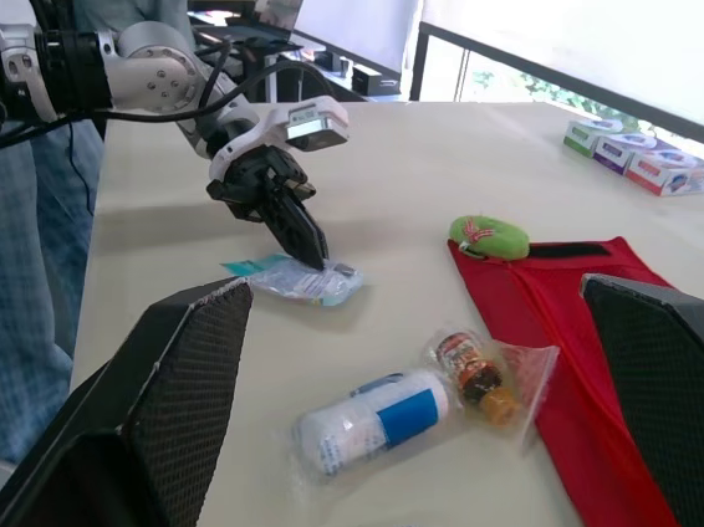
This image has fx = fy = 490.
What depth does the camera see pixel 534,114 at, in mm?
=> 831
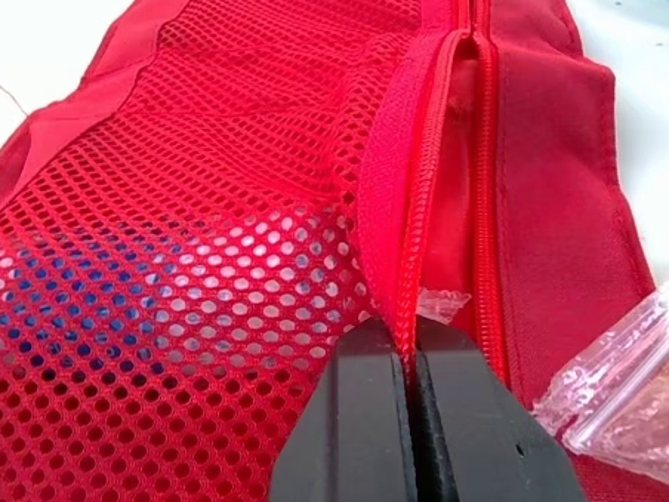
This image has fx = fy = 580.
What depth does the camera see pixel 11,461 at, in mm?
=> 100
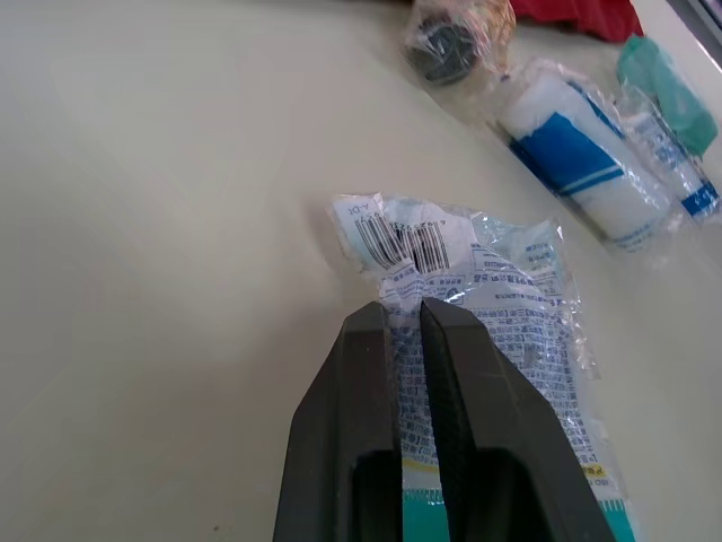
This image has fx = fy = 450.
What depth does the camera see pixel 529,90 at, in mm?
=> 191
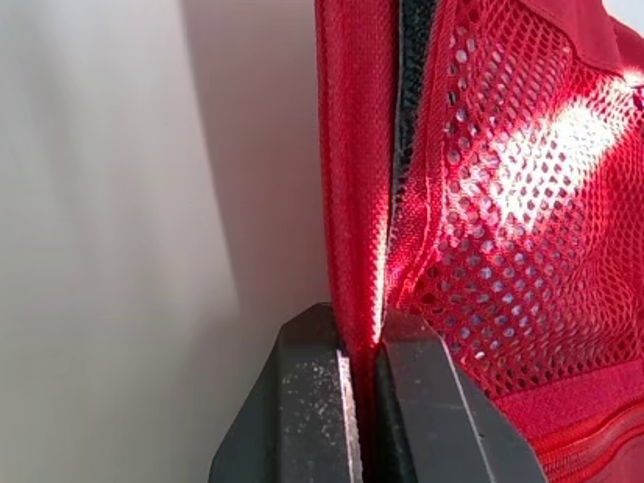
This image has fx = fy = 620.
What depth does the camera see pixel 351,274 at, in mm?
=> 77
